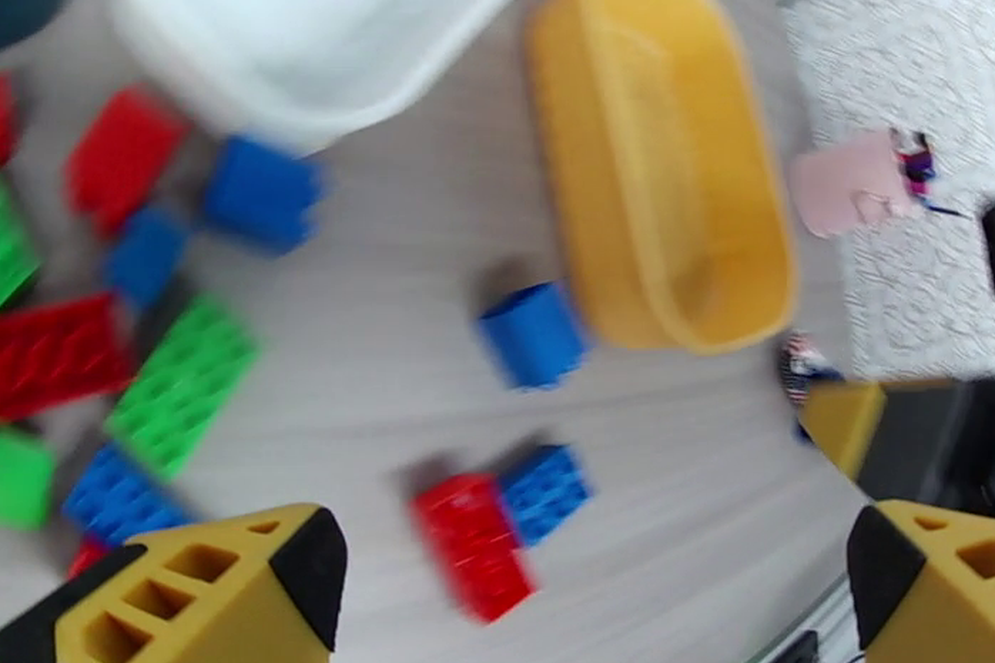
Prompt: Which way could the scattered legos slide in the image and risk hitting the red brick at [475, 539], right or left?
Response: right

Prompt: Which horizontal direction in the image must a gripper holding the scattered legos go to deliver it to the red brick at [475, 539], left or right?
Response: right

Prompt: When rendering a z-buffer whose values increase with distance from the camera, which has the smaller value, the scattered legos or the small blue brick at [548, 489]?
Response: the scattered legos

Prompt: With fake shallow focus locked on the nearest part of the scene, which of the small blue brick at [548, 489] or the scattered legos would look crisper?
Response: the scattered legos

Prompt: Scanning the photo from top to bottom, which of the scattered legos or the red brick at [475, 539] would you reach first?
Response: the scattered legos

